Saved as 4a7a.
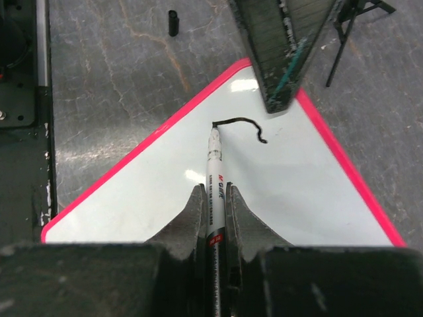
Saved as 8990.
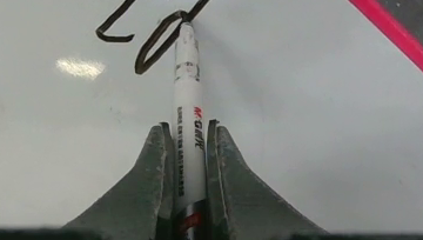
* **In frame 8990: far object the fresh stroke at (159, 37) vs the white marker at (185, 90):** the fresh stroke
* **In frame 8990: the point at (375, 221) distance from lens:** 8.3 in
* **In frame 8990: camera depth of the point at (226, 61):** 7.4 in
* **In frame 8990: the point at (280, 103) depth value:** 7.6 in
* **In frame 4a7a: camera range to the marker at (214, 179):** 5.7 in
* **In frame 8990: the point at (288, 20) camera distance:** 6.9 in
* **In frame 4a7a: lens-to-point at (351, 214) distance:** 6.5 in
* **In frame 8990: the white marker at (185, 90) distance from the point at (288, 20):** 2.0 in
